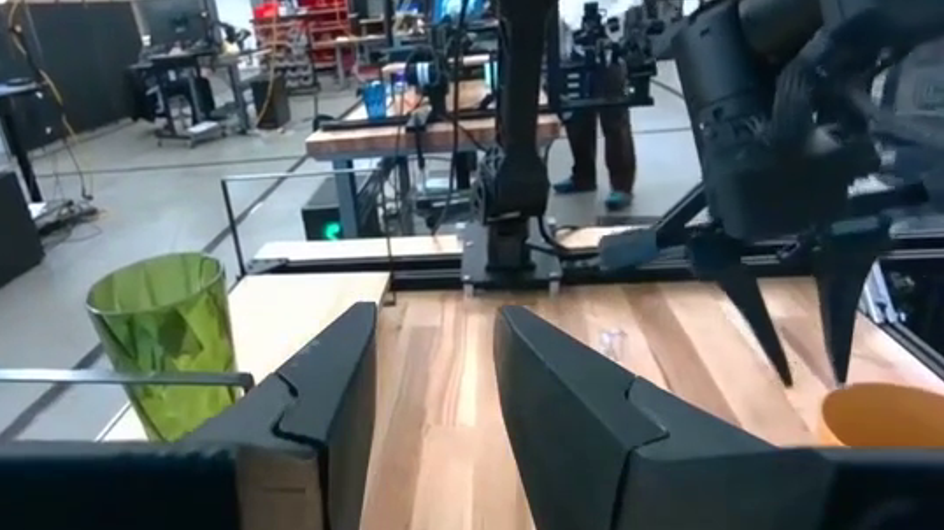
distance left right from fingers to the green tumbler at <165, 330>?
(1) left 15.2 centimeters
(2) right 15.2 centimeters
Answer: 1
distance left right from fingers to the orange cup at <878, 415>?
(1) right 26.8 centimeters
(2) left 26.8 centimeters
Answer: 1
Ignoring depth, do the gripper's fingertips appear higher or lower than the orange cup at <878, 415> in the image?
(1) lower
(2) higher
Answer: 2
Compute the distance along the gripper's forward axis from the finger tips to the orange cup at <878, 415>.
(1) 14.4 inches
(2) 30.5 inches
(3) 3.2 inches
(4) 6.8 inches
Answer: 4
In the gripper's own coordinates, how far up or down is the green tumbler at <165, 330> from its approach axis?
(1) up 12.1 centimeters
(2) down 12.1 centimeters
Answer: 2
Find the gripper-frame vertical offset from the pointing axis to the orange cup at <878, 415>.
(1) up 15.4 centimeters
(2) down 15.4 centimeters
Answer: 2
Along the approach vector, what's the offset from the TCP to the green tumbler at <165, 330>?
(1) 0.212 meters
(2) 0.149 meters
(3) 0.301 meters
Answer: 1
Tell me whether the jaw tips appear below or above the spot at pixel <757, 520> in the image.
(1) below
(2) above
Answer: 2
